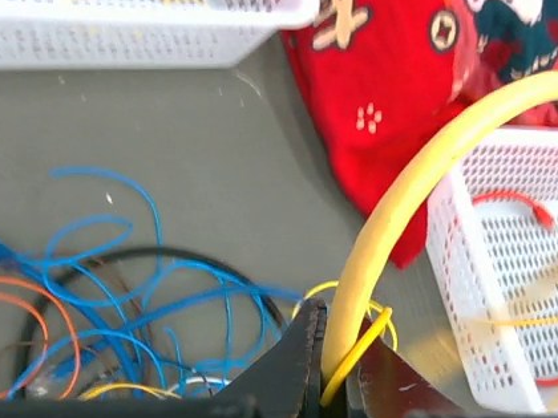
Looking at this photo, what's the depth of point (222, 158) (centimeters)?
45.6cm
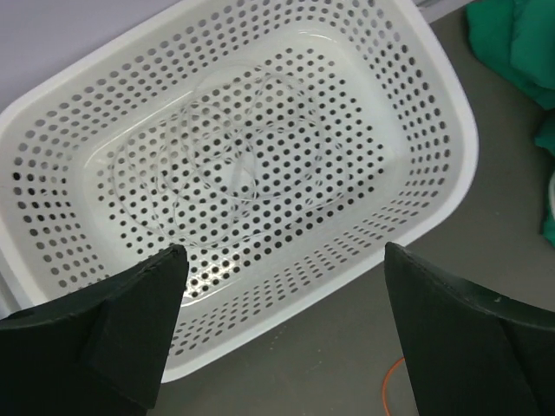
Looking at this photo, what's the depth of point (313, 383) (centimeters)?
34.1cm
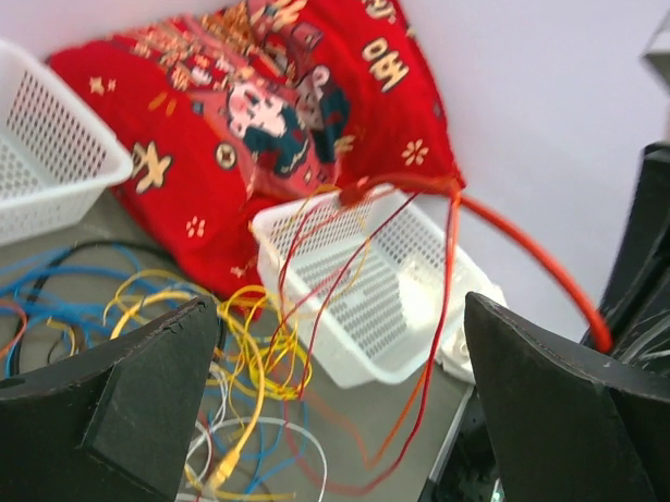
Looking at this photo, what's the depth of point (49, 112) (centimeters)?
51.1cm
